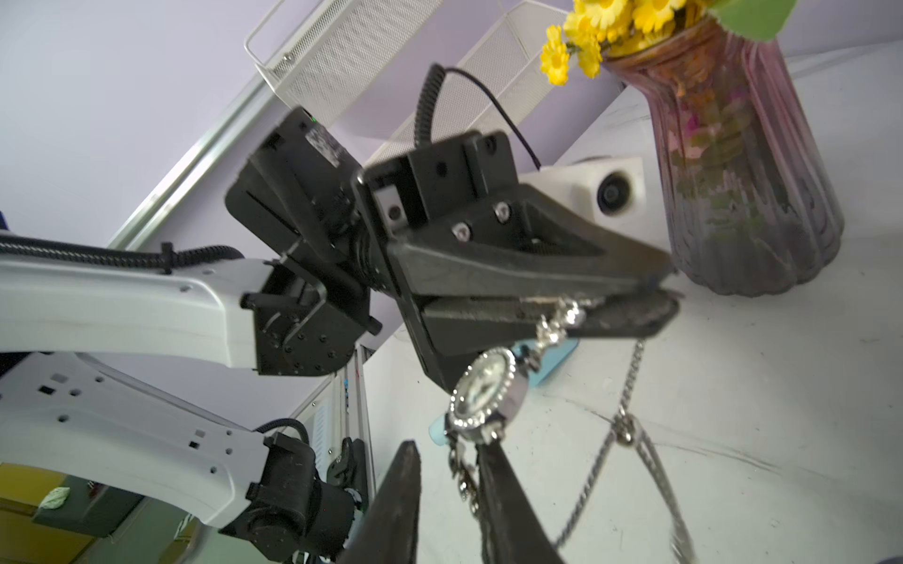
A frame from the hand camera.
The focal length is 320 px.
In image space, the end effector points at the vase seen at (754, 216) after moving up.
The lateral correction needed for the vase is to the right.
For the fingertips to be even with the vase, the arm must advance 148 mm.
